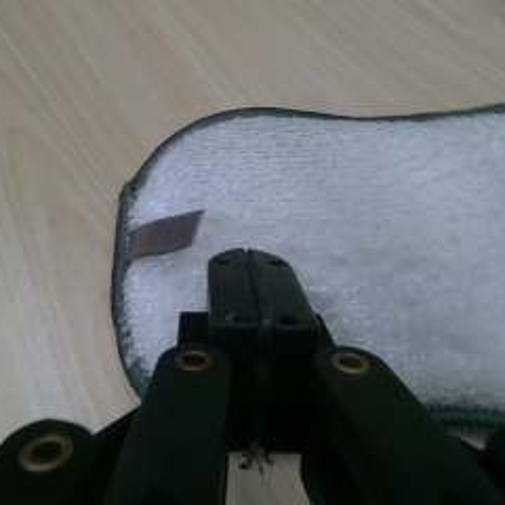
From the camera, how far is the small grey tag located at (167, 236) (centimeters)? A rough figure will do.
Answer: about 14 cm
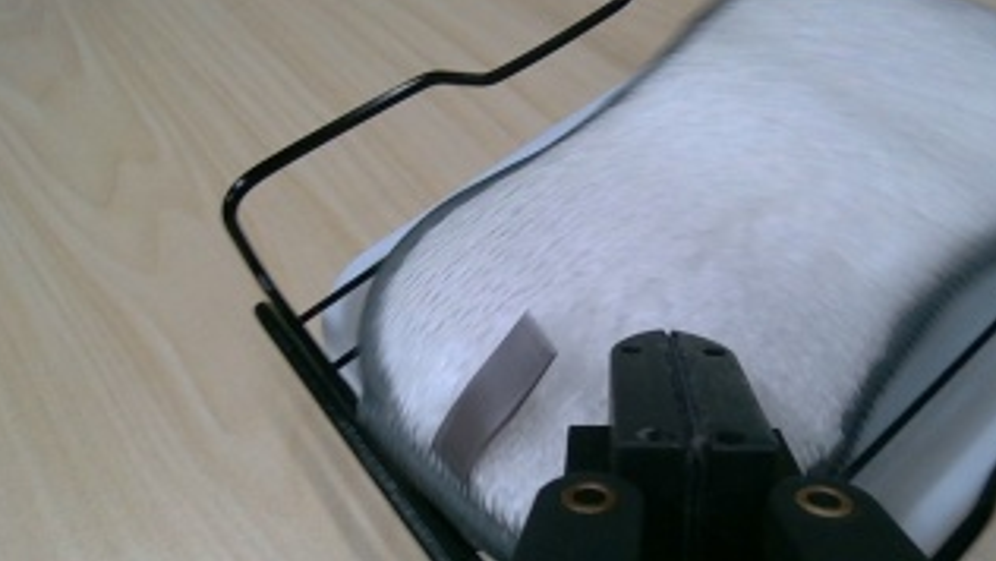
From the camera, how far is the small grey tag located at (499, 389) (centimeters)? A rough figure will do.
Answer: about 10 cm
